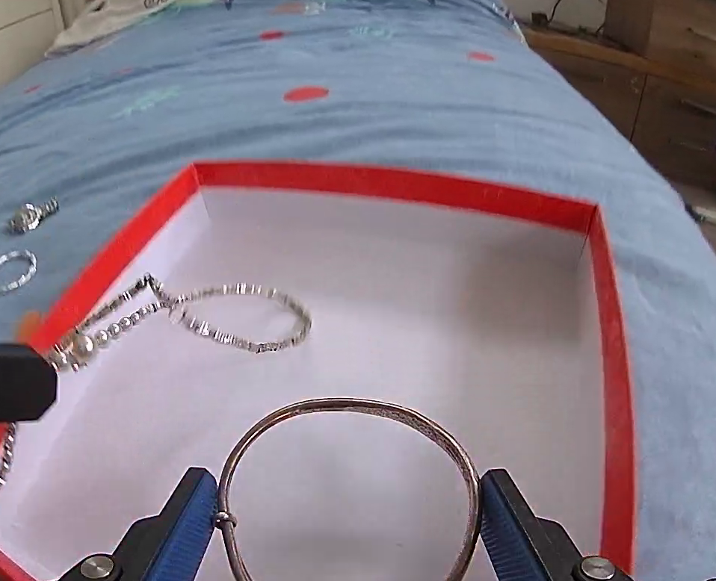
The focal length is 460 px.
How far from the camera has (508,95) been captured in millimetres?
425

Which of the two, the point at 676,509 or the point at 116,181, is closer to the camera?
the point at 676,509

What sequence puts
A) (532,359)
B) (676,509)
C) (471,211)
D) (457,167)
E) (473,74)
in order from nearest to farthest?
1. (676,509)
2. (532,359)
3. (471,211)
4. (457,167)
5. (473,74)

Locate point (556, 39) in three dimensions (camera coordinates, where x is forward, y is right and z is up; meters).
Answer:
(1.181, 0.604, 0.798)

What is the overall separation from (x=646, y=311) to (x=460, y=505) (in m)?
0.135

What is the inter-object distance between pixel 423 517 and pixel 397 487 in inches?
0.52

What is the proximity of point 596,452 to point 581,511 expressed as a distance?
0.79 inches

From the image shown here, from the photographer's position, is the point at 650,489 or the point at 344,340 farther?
the point at 344,340

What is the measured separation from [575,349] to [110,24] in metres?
1.550

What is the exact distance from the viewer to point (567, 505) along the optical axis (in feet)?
0.398

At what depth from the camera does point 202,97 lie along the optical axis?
449 mm

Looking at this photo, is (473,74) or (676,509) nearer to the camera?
(676,509)

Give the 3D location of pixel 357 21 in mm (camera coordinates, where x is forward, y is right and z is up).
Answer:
(771, 2, 516)

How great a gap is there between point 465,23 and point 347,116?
67.3cm

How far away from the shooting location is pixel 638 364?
164mm

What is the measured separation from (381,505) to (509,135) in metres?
0.293

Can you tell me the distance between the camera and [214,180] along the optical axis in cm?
22.9

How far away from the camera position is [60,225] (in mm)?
270

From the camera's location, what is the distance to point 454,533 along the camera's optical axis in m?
0.122

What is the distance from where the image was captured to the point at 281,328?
0.190 m

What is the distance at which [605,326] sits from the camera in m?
0.143

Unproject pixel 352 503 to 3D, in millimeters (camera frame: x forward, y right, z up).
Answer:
(132, -2, -66)

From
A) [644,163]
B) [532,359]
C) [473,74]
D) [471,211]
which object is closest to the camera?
[532,359]
